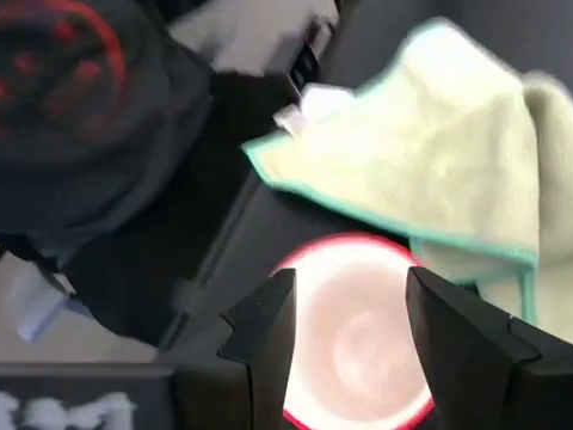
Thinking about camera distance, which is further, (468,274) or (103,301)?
(103,301)

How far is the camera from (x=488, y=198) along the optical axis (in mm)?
202

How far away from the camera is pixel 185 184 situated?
0.639 m

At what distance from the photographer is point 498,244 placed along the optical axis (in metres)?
0.193

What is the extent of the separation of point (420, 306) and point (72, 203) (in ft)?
1.942

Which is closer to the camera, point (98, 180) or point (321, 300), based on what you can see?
point (321, 300)

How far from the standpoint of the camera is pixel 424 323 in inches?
3.49

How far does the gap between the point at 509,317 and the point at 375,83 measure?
0.304m

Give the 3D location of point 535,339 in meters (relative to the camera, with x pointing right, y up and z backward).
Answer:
(0.042, -0.021, -0.061)

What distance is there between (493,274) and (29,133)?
1.755 feet

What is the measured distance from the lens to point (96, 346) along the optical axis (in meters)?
1.185

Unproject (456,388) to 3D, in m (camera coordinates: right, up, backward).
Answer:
(0.034, -0.034, -0.074)

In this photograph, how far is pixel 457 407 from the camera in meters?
0.074

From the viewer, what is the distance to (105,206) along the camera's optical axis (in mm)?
600

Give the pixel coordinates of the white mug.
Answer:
(350,335)

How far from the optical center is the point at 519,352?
0.058 metres

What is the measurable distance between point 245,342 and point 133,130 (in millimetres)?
563

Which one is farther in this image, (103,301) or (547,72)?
(103,301)
